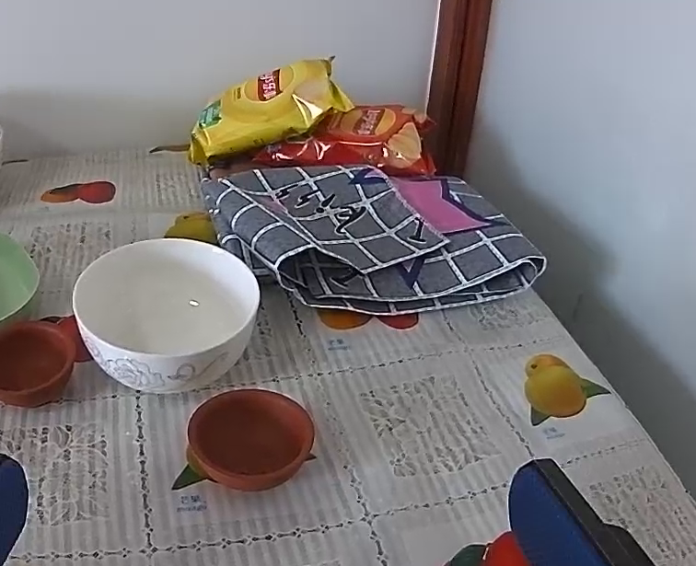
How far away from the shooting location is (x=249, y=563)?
27.3 cm

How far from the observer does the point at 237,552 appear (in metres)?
0.278

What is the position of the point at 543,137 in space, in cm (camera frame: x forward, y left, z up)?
(66.0, -24.6, 17.9)

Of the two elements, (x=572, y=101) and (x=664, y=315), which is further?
(x=572, y=101)

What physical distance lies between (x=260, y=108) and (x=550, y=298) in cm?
41.9

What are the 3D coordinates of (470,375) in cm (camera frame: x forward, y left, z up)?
(42.1, -9.4, -6.9)

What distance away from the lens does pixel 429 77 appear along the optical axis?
2.623 feet

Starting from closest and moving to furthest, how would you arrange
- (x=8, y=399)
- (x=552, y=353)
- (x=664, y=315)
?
(x=8, y=399)
(x=552, y=353)
(x=664, y=315)

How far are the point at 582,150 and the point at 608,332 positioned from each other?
8.12 inches

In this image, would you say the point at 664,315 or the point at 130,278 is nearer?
the point at 130,278

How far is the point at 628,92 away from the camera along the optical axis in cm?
52.3

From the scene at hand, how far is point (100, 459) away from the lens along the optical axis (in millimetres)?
311

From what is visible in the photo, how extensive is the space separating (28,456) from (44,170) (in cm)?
42.7

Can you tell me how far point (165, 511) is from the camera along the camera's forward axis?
0.289m

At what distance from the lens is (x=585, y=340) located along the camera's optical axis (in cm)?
63.5

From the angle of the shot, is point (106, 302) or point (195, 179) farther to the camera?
point (195, 179)

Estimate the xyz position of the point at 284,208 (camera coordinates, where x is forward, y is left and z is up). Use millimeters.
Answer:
(509, 56, 68)

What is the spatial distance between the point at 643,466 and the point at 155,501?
13.19 inches

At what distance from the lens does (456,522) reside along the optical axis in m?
0.314

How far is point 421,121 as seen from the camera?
643mm

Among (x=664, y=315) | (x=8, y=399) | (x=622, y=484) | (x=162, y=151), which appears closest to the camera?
(x=8, y=399)

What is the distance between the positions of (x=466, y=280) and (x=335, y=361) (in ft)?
0.441

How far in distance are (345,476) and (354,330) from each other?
0.136 m
